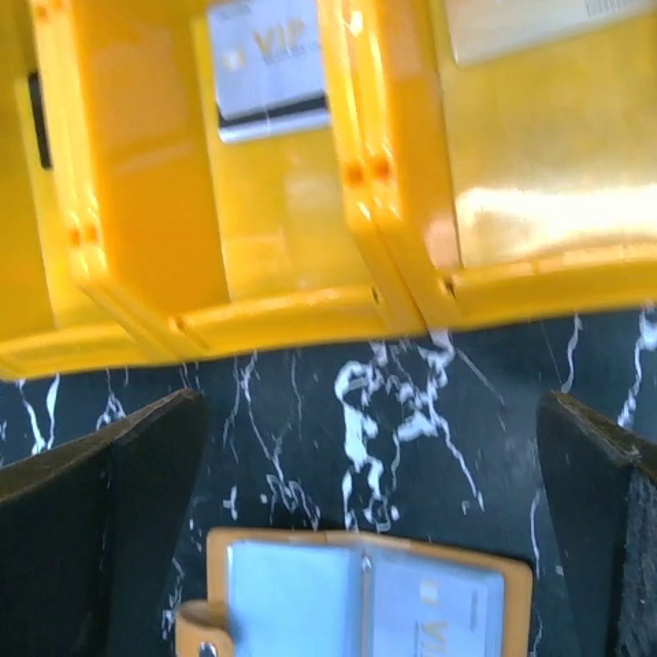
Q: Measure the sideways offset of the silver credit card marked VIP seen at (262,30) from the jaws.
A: left by 5.4 centimetres
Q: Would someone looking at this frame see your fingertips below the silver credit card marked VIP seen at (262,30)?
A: yes
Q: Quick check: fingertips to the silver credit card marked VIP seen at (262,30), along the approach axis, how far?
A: roughly 20.9 centimetres
